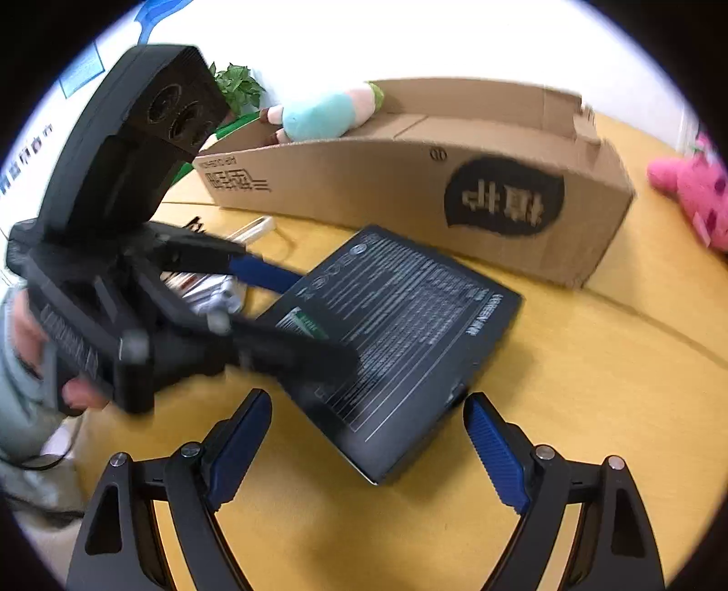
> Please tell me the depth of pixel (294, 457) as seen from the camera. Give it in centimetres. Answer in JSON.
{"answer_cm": 13.2}
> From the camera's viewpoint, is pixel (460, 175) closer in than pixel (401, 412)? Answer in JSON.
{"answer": false}
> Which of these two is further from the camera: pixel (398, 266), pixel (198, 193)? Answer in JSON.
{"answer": "pixel (198, 193)"}
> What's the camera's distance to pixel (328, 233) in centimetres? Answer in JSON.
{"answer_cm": 23.6}
